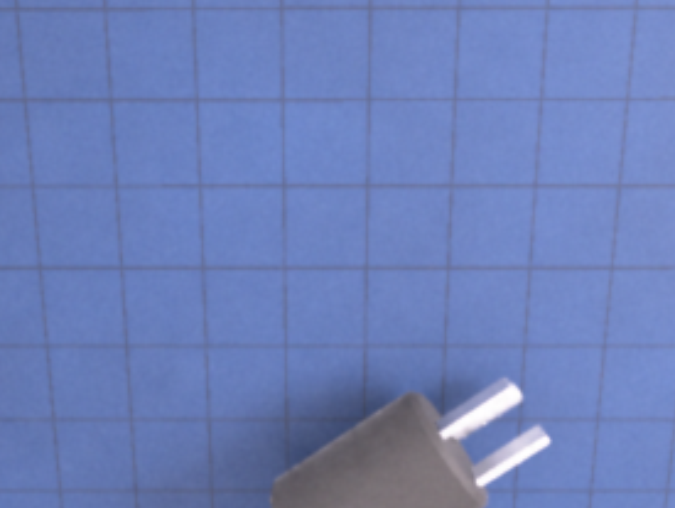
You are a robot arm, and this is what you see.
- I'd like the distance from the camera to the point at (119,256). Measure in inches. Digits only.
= 8.0
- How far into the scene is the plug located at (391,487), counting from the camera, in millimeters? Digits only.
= 187
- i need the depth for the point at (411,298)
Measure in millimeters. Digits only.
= 206
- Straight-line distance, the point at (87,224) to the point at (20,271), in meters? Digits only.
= 0.018
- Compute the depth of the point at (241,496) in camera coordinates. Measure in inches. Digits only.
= 8.5
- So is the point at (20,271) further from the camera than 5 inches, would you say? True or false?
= true
